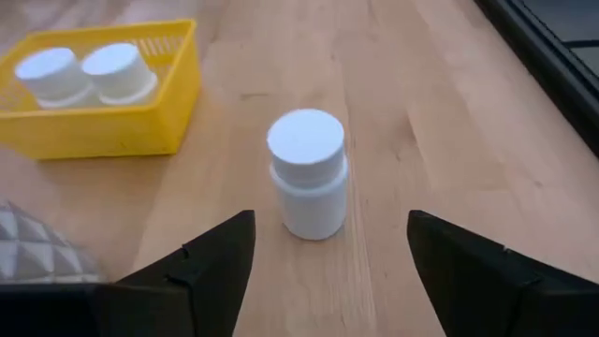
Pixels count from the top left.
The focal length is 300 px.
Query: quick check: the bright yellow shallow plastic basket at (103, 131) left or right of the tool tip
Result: Left
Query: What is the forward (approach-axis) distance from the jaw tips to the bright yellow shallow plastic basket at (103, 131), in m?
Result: 0.108 metres
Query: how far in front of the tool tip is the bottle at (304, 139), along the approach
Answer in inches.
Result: 1.7 inches
